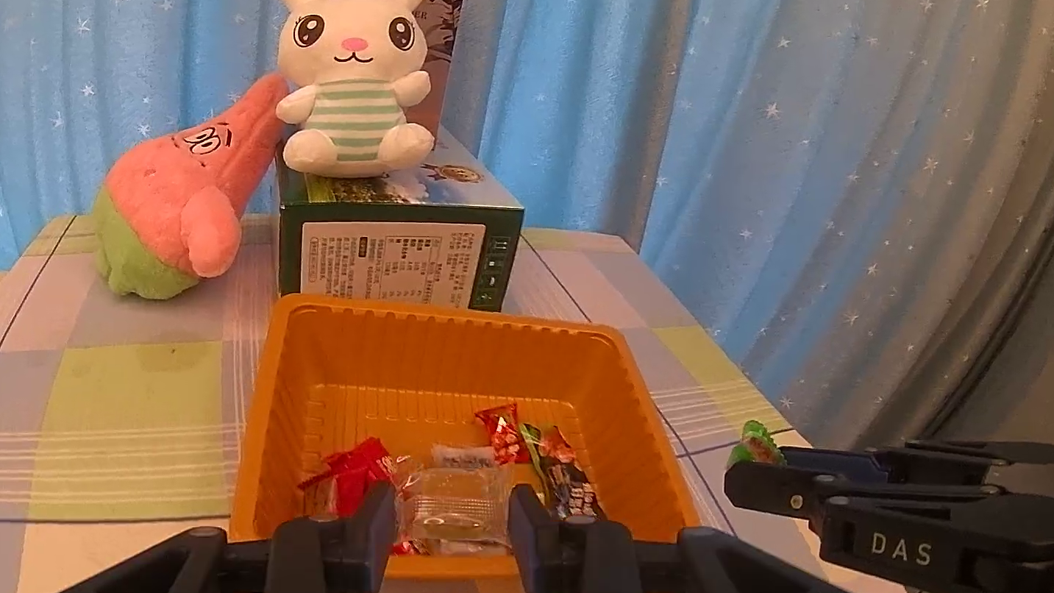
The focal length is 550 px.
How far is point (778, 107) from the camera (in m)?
0.665
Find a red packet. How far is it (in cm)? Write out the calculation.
Position in the image: (499, 418)
Edges: (494, 407), (509, 463)
Apparent span = sqrt((509 - 494)^2 + (463 - 407)^2) = 58 px
Real span: about 4.4 cm
Distance = focal length * real span / apparent span = 550 * 4.4 / 58 = 41.7 cm
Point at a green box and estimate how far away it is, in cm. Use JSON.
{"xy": [430, 233], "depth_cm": 44.0}
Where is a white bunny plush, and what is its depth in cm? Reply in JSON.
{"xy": [357, 50], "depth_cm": 36.7}
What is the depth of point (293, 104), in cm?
38.1
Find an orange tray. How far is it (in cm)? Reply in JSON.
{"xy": [344, 372], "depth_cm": 41.6}
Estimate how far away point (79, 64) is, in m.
0.589
